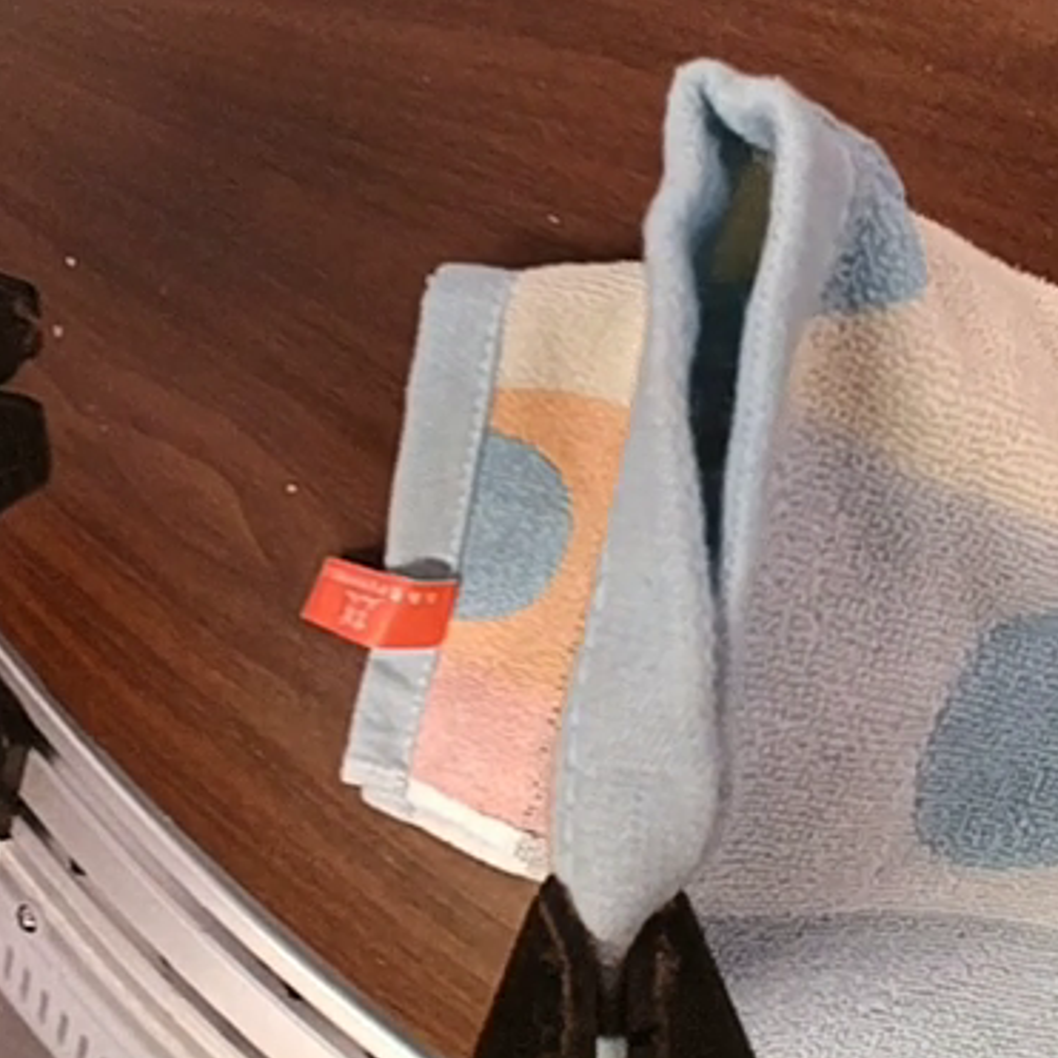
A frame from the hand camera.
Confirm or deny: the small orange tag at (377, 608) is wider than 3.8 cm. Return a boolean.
false
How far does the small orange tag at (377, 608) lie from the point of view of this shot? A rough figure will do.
19 cm
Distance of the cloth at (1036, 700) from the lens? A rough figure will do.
12 cm
